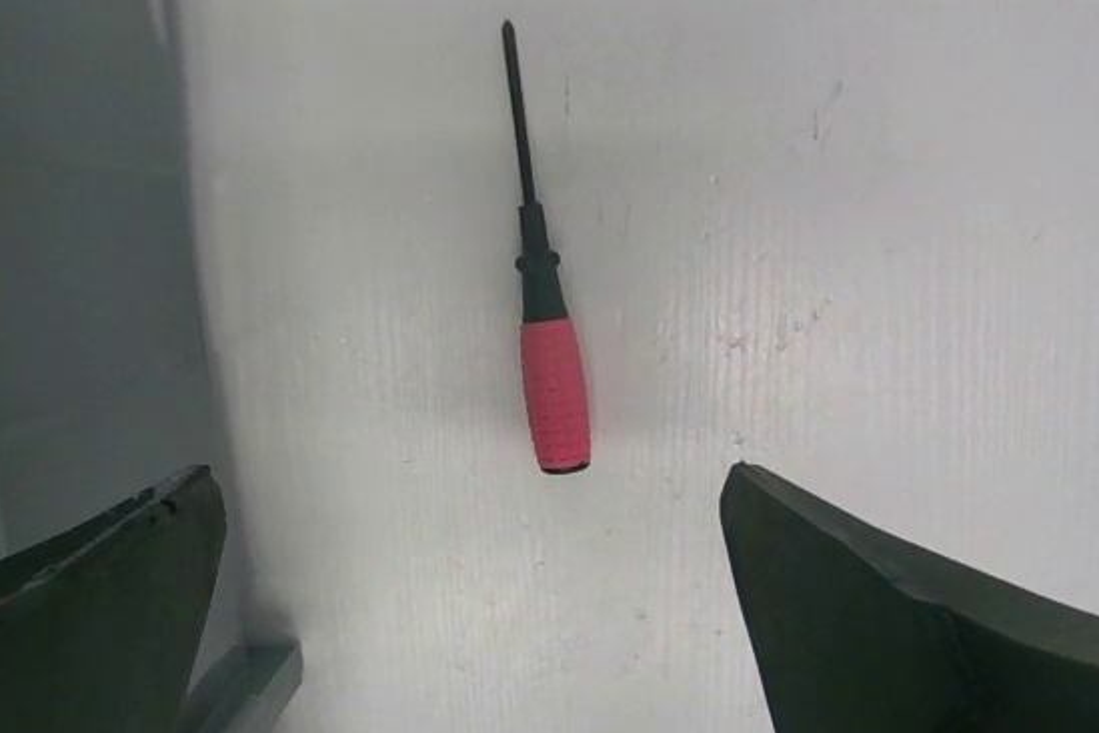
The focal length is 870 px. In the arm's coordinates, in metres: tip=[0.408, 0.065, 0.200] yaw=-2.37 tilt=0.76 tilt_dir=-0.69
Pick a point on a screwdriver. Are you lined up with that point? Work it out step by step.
Screwdriver: at (553, 379)
Going straight down, the gripper lands at: (529, 364)
Offset right in the image ≈ 0.009 m
Offset up in the image ≈ -0.005 m
Image right, in the arm's axes = (cos(yaw), sin(yaw)) = (cos(-2.37), sin(-2.37)) = (-0.717, -0.697)
Image up, in the arm's axes = (-sin(yaw), cos(yaw)) = (0.697, -0.717)
Move = offset right · image right + offset up · image up = 0.009 · (-0.717, -0.697) + (-0.005) · (0.697, -0.717) = (-0.010, -0.003) m
Target = tip + move = (0.408, 0.065) + (-0.010, -0.003) = (0.398, 0.062) m
Length of the move = √((-0.010)² + (-0.003)²) = 0.010 m
Lined up (within 0.02 m)? 0.010 < 0.02, so yes
